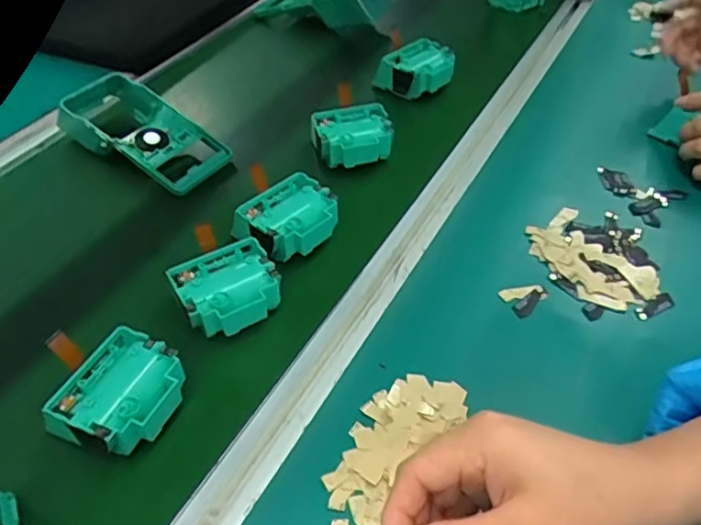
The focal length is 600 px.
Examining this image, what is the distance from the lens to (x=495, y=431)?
11.13 inches

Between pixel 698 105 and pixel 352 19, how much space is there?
0.43m

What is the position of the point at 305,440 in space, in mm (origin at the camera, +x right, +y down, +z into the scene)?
(-29, 116, 392)

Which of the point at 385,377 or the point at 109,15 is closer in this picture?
the point at 385,377

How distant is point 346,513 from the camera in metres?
0.36

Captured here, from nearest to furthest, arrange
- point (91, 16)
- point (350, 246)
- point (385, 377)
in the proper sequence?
point (385, 377)
point (350, 246)
point (91, 16)

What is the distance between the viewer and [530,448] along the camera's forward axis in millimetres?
279

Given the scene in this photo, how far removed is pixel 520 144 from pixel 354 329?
31.8cm

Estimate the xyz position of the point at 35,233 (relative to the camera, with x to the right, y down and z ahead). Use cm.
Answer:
(-40.0, -3.7, 75.9)

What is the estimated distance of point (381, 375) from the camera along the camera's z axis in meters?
0.43

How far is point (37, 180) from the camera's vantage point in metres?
0.73

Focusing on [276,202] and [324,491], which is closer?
[324,491]

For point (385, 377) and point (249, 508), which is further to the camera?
point (385, 377)

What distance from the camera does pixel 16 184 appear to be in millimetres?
730

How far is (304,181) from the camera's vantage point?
1.733 feet

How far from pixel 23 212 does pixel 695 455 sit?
750mm

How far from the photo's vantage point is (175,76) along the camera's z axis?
0.83 m

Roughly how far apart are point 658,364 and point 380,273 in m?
0.22

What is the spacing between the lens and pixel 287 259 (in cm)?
50.3

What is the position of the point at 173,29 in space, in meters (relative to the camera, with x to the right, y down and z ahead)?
(-0.252, -0.331, 0.853)

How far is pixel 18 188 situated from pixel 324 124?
0.41m

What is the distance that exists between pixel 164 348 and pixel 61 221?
436 mm

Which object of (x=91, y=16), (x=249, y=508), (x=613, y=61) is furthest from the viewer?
(x=91, y=16)
